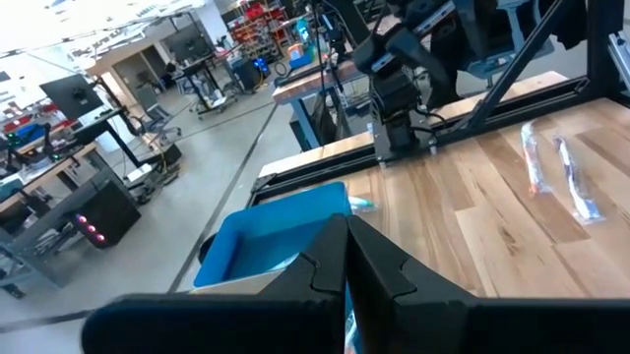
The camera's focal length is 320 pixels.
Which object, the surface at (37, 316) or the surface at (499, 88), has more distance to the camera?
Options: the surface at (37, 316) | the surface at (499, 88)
the surface at (37, 316)
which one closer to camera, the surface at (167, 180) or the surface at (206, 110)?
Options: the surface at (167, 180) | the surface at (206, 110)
the surface at (167, 180)
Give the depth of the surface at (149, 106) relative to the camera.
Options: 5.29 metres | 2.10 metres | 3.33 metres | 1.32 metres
5.29 metres
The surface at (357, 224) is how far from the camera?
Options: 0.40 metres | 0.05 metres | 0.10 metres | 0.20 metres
0.10 metres
